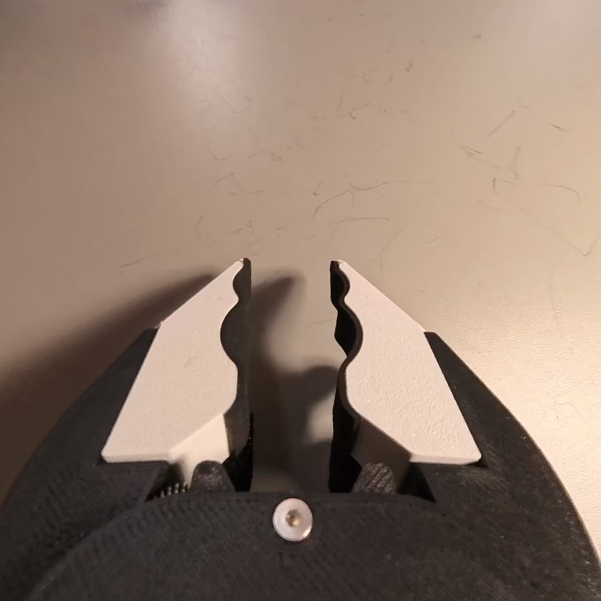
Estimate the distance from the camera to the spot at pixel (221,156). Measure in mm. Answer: 194 mm.
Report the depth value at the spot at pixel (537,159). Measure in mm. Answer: 204 mm.
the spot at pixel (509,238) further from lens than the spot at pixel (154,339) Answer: Yes.
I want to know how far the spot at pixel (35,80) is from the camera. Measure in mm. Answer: 206 mm.
